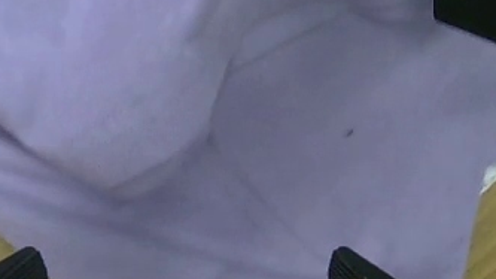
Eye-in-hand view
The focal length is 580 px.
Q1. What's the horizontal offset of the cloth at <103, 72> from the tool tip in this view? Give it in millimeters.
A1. Roughly 31 mm left.

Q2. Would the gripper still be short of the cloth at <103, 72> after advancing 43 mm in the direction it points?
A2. yes

